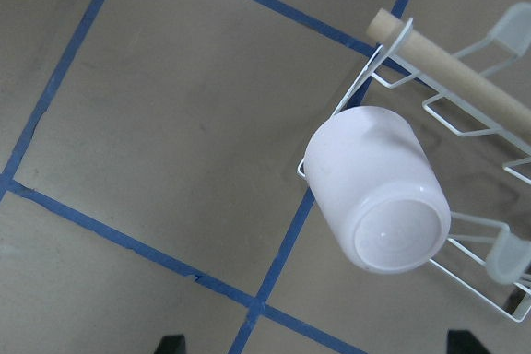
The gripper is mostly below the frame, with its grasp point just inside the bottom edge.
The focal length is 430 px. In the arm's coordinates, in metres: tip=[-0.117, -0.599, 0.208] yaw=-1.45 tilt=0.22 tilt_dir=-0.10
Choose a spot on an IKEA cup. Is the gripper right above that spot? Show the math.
IKEA cup: at (375, 187)
Spot straight below the gripper: (286, 279)
Gap right in the picture ~ 0.038 m
Gap up in the picture ~ 0.062 m
Picture right, in the arm's axes = (cos(yaw), sin(yaw)) = (cos(-1.45), sin(-1.45)) = (0.121, -0.993)
Picture up, in the arm's axes = (-sin(yaw), cos(yaw)) = (0.993, 0.121)
Move = gap right * picture right + gap up * picture up = 0.038 * (0.121, -0.993) + 0.062 * (0.993, 0.121) = (0.066, -0.030) m
Target = tip + move = (-0.117, -0.599) + (0.066, -0.030) = (-0.051, -0.629) m
Length of the move = sqrt(0.066**2 + (-0.030)**2) = 0.072 m
Lined up (within 0.02 m)? 0.072 >= 0.02, so no
